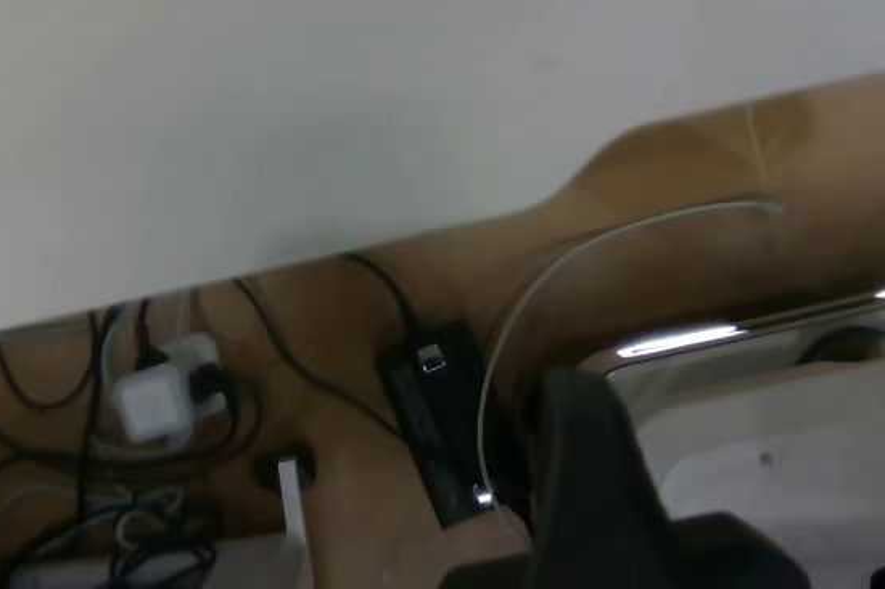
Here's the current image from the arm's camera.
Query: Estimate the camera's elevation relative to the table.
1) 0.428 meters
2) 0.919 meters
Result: 1
